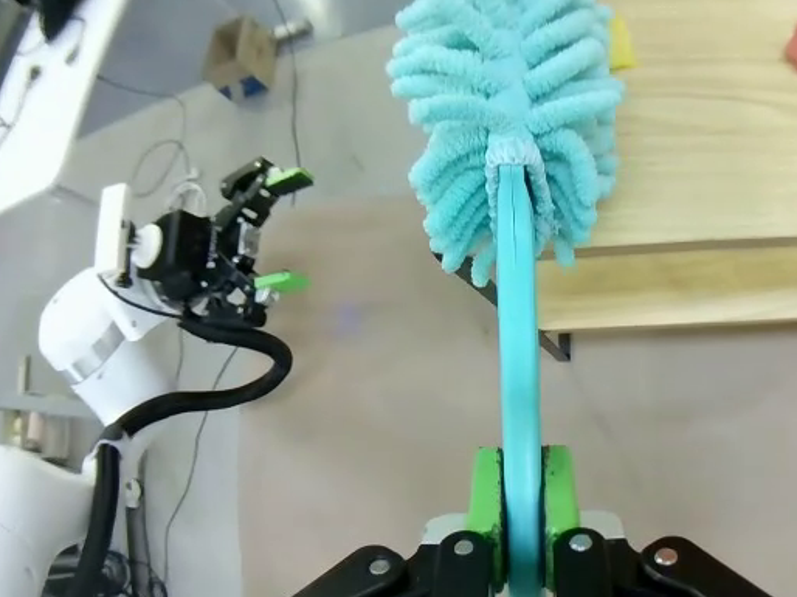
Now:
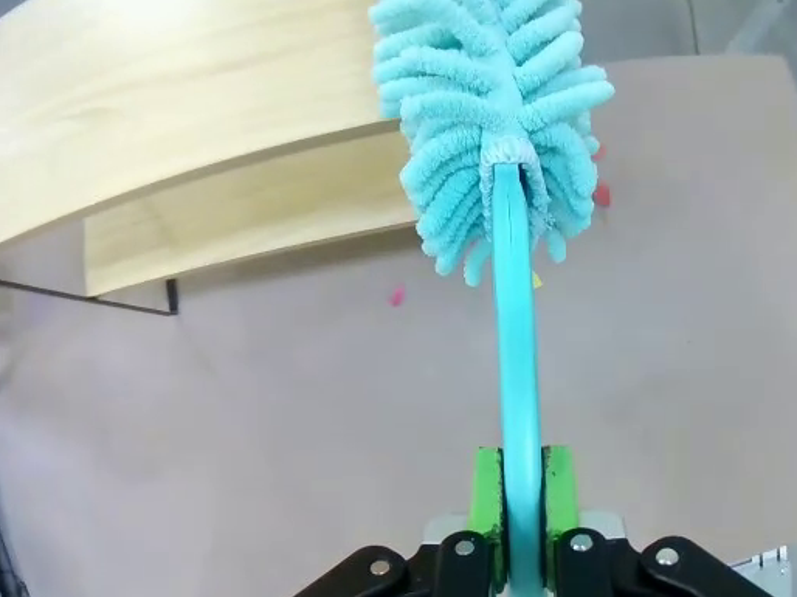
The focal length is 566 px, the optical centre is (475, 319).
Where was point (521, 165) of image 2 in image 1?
moved
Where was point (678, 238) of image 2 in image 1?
out of view
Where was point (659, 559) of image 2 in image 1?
on the gripper
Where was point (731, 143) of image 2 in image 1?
out of view
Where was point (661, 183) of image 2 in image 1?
out of view
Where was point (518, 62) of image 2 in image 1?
moved
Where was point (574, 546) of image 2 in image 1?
on the gripper
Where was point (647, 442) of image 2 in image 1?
out of view
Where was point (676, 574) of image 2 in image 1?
on the gripper
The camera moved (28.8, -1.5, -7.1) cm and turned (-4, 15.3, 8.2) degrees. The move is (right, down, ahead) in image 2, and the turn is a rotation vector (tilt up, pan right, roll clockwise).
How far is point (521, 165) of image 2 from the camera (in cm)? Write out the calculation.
In image 1: it moved, so can't triangulate
Estimated depth ≈ 14.1 cm
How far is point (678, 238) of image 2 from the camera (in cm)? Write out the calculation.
In image 1: out of view, so can't triangulate
Estimated depth ≈ 56.8 cm
